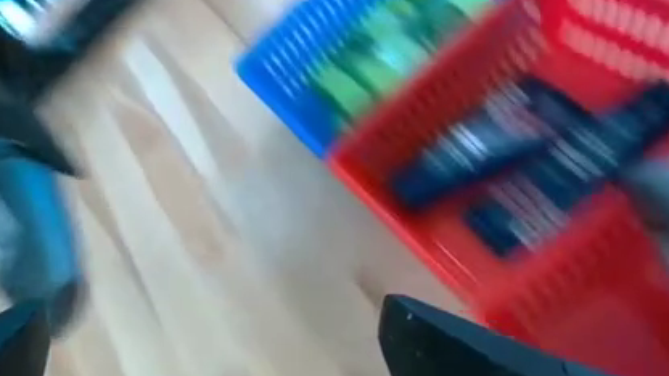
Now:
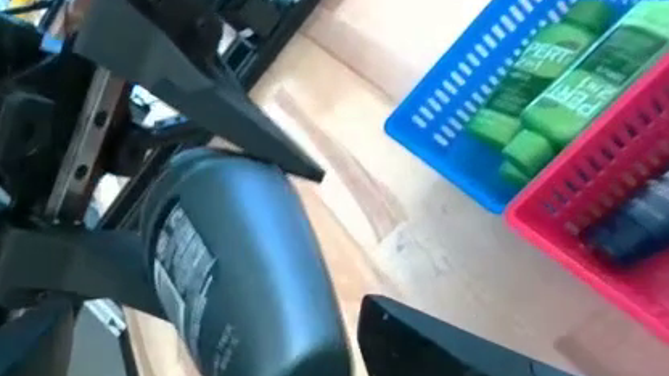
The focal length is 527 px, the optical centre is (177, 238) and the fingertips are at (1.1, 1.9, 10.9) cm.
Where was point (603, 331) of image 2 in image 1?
[393, 267]
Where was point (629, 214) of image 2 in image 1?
[423, 168]
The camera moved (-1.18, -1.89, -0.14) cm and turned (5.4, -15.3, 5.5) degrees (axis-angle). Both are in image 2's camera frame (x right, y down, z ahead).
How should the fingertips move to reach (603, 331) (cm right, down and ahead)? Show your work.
Match in image 1: (393, 267)
Lens distortion: small
Corrected for the turn = (393, 267) rotated by (-5.4, 15.3, -5.5) degrees = (590, 294)
Shift in y = 294 - 331 = -37 px
Pixels from centre = 294 - 238 = 56 px
Depth = (focal length * move down - pixels from centre * move ahead) / shift = (527 * (-1.89) - 56 * (-0.14)) / (-37) = (-996.03 - (-7.84)) / (-37) = -988.19 / (-37) = 26.7 cm
Right of the camera: about 22.0 cm
Down from the camera: about 4.8 cm
From the fingertips = (right, down, depth) - fingertips = (22.0, 4.8, 26.7) - (1.1, 1.9, 10.9) = (20.9, 2.9, 15.8) cm
Between the fingers? no
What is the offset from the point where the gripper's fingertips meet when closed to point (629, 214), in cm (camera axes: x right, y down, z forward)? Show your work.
Match in image 1: (423, 168)
Lens distortion: small
Corrected for the turn = (423, 168) rotated by (-5.4, 15.3, -5.5) degrees = (612, 175)
Shift in y = 175 - 214 = -39 px
Pixels from centre = 175 - 238 = -63 px
Depth = (focal length * move down - pixels from centre * move ahead) / shift = (527 * (-1.89) - (-63) * (-0.14)) / (-39) = (-996.03 - 8.82) / (-39) = -1004.85 / (-39) = 25.8 cm
Right of the camera: about 22.5 cm
Down from the camera: about -1.2 cm
From the fingertips = (right, down, depth) - fingertips = (22.5, -1.2, 25.8) - (1.1, 1.9, 10.9) = (21.4, -3.1, 14.9) cm
Between the fingers? no
